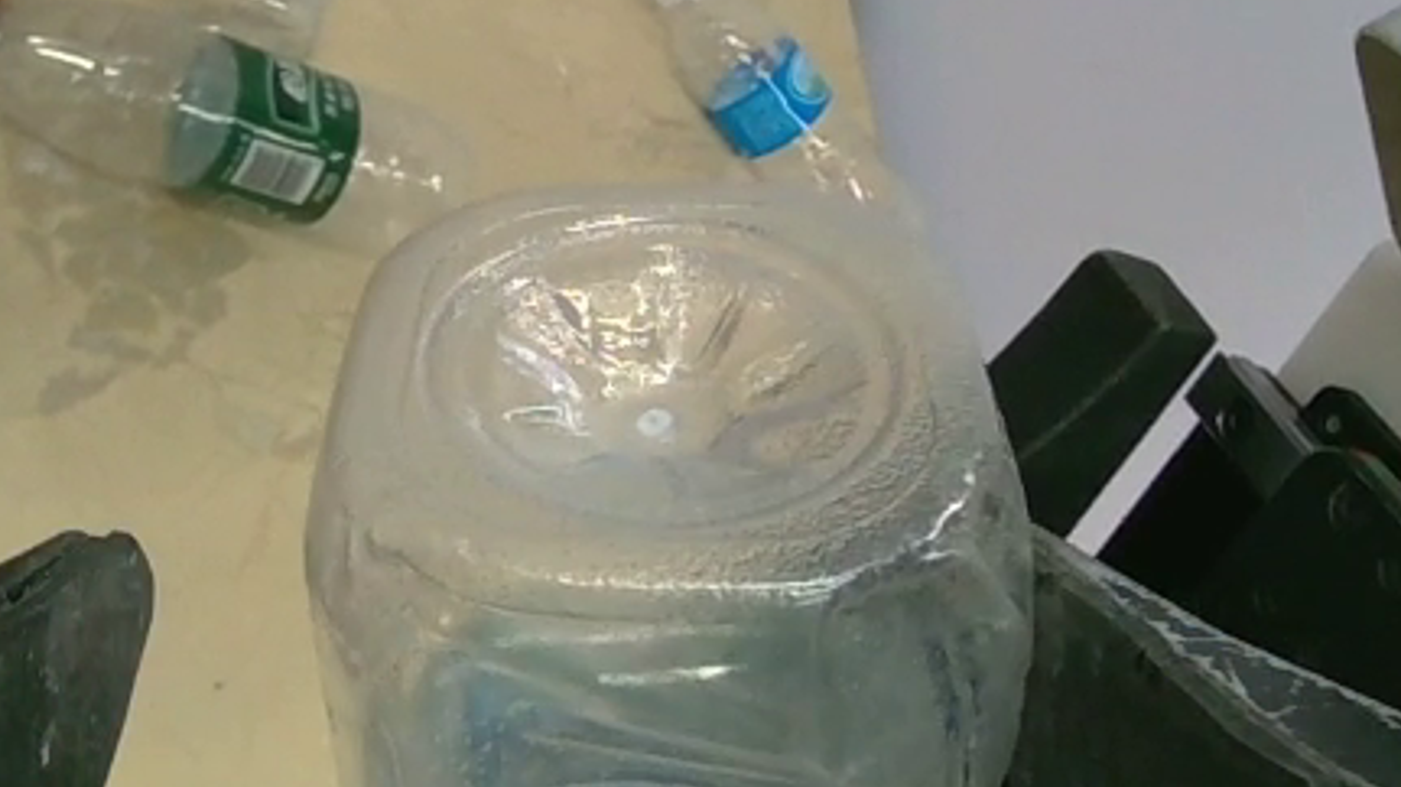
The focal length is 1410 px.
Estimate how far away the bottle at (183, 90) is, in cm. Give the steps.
Actual size ~ 6.3 cm
Edges: (156, 183), (201, 30)
Size in the image = sqrt((201 - 156)**2 + (183 - 30)**2) = 159 px
Depth = focal length * actual size / size in the image = 1410 * 6.3 / 159 = 55.9 cm
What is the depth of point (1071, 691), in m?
0.117
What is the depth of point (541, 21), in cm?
75.0
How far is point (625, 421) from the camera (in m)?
0.127
